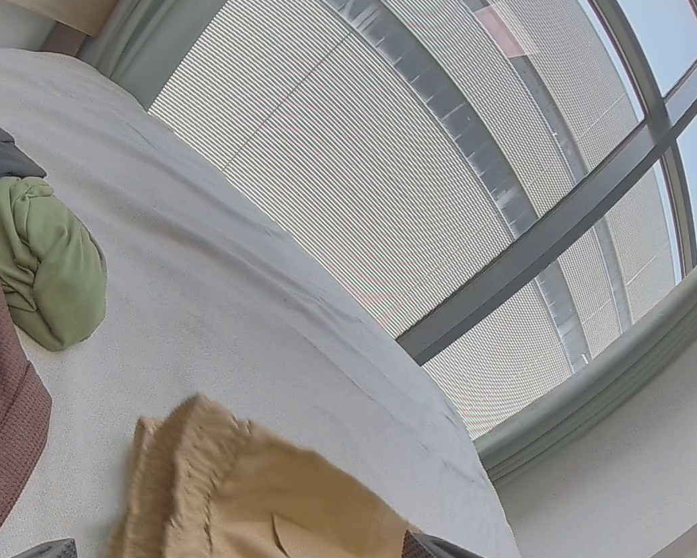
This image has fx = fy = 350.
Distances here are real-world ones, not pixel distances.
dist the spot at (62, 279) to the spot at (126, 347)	7.1 cm
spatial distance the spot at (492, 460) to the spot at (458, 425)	64.8 cm
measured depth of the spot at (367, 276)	143.1 cm
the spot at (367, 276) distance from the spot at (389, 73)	72.8 cm
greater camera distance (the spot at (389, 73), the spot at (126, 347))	the spot at (389, 73)
